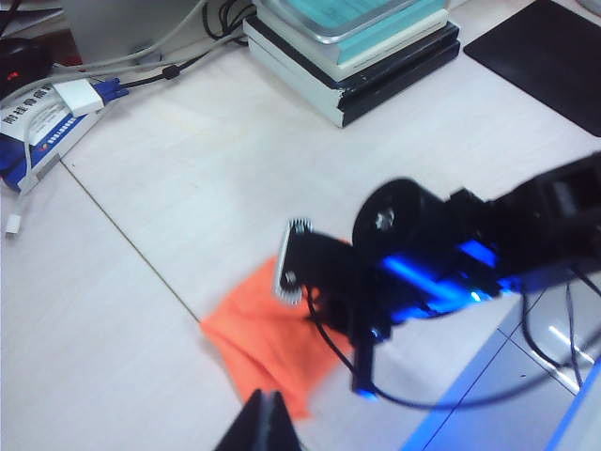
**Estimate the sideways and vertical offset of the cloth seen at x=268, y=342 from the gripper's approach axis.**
3.4 centimetres to the left, 23.0 centimetres down.

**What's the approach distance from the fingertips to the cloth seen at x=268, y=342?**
25.4 centimetres.

